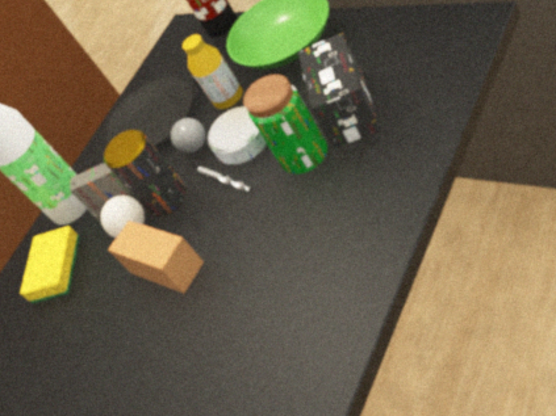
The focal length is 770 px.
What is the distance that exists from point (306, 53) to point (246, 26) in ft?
0.742

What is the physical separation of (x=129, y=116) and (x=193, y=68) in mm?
192

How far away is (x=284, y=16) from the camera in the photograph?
1226 millimetres

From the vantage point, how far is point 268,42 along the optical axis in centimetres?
121.5

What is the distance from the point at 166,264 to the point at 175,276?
1.00 inches

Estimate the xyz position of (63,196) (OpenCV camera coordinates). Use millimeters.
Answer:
(-320, -17, 1124)

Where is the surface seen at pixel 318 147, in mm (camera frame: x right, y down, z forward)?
(52, -78, 999)

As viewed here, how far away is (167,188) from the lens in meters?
1.049

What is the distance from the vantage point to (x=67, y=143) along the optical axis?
1.677 metres

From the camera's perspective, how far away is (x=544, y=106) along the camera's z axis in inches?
64.33

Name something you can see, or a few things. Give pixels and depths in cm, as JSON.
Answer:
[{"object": "plate", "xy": [151, 109], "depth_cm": 123.9}, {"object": "sponge", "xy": [50, 265], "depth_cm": 107.3}, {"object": "can", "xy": [235, 137], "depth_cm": 106.4}]

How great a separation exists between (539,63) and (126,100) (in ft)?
2.662

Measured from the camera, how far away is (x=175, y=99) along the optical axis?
4.020 feet

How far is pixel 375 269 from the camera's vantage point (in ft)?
2.914

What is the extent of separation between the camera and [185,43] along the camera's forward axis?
43.31 inches
